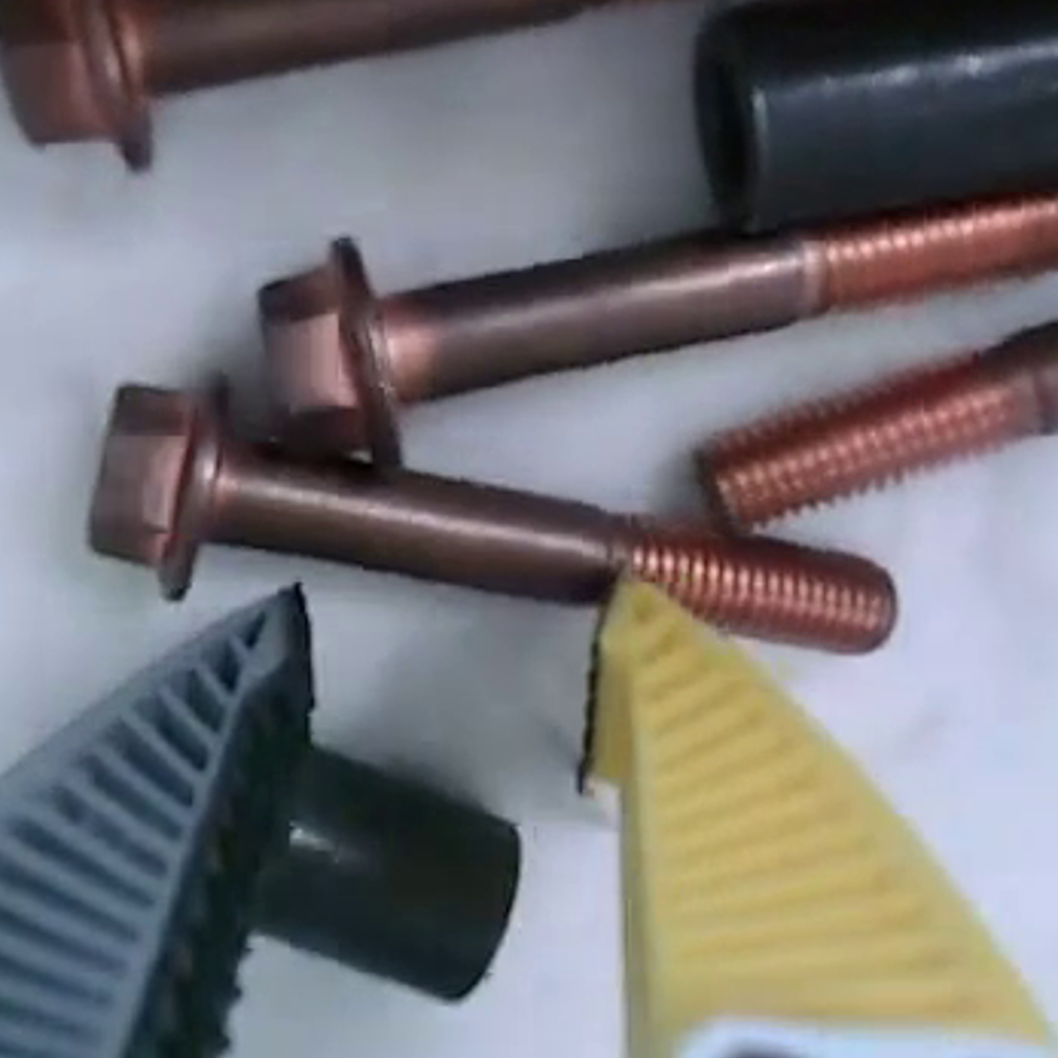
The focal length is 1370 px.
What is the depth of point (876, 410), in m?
0.14
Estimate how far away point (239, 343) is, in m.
0.13
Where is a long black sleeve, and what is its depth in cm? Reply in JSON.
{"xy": [1025, 99], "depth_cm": 11.8}
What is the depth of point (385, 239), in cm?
13.2
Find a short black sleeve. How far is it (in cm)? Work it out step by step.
Position in the image: (388, 879)
Edge pixels: (361, 972), (427, 782)
Size in the image = √((427 - 361)² + (972 - 782)²) = 201 px
Actual size ≈ 1.9 cm
Depth = focal length · actual size / size in the image = 1370 · 1.9 / 201 = 13.0 cm
